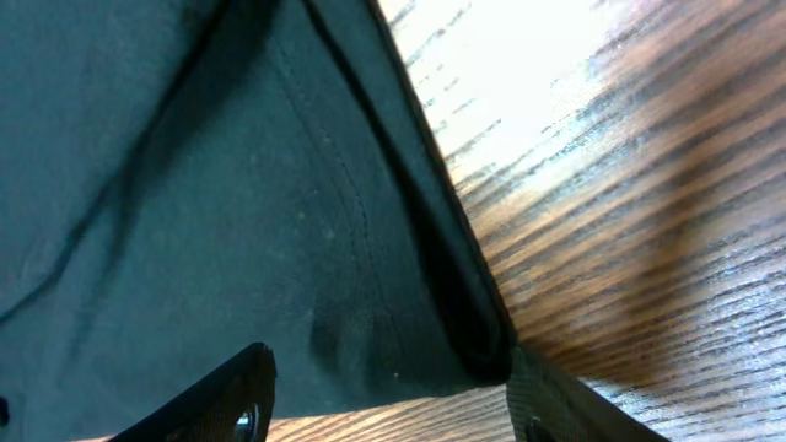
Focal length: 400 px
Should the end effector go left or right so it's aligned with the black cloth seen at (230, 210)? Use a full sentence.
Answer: To center on the black cloth seen at (230, 210), the arm must translate left.
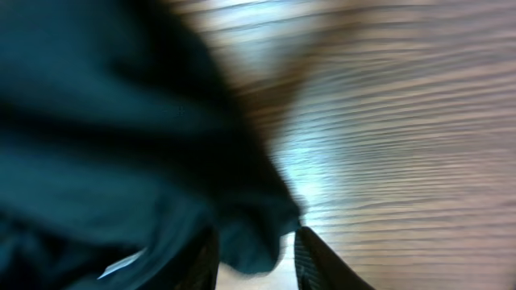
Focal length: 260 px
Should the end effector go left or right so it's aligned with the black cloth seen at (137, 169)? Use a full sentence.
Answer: To center on the black cloth seen at (137, 169), the arm must translate left.
